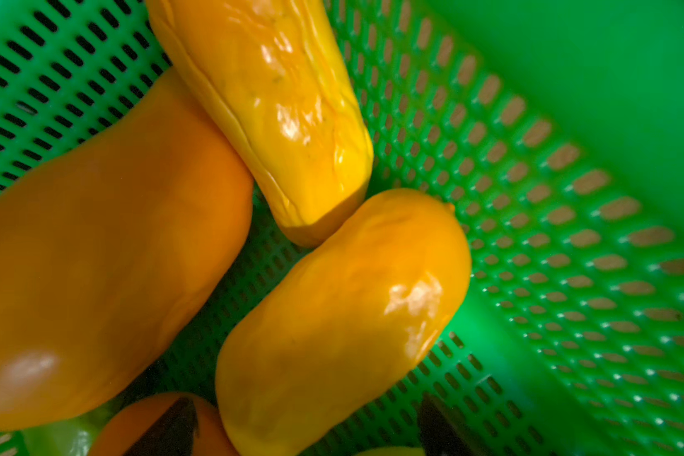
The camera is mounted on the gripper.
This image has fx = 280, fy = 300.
required lateral move for the green basket located at 525,106 = right
the green basket located at 525,106 forward offset from the gripper tips along the tool axis = 1.6 cm
the green basket located at 525,106 offset above or below gripper aim (wrist camera) = 8.7 cm up
